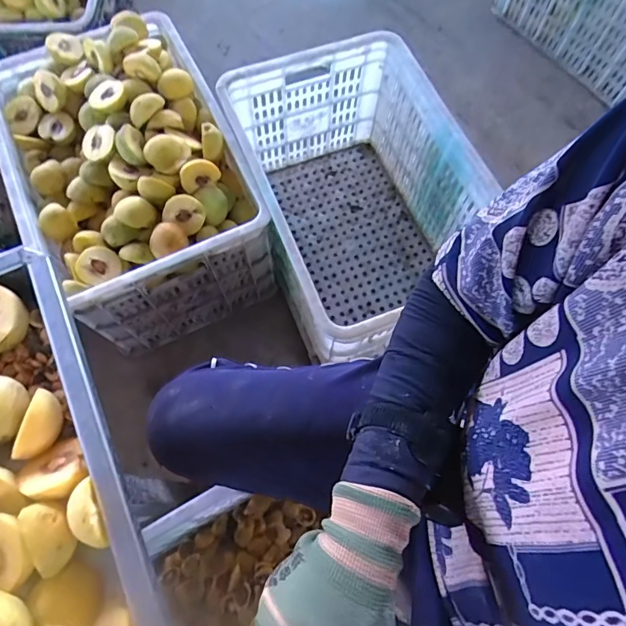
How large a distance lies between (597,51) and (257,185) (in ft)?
3.15

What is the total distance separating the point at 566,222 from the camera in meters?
0.24

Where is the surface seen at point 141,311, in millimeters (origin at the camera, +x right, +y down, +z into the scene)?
(-284, -3, 741)

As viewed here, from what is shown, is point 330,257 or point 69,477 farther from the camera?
point 330,257

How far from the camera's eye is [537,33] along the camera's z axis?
1142 millimetres

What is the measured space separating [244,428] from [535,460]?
0.26 meters

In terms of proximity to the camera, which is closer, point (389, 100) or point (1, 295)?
point (1, 295)

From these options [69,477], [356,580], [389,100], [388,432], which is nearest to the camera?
[356,580]

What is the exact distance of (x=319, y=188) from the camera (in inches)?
39.23

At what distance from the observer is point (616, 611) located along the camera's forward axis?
21.1cm

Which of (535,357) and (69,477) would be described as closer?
(535,357)

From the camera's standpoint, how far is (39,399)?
422mm

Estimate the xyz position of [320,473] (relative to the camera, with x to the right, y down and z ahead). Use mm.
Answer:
(8, 159, 442)

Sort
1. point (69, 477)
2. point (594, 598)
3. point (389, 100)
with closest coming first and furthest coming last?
point (594, 598) < point (69, 477) < point (389, 100)

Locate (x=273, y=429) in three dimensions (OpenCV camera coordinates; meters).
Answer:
(-0.039, 0.112, 0.433)

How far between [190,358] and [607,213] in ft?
2.76

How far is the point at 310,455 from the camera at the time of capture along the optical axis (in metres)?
0.44

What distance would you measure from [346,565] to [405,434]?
8.7 centimetres

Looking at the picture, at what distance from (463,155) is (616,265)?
59.0 centimetres

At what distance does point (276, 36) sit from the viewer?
46.81 inches

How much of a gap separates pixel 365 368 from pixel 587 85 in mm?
1096

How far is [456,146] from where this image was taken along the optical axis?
2.437 ft

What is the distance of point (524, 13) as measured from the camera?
1.11m
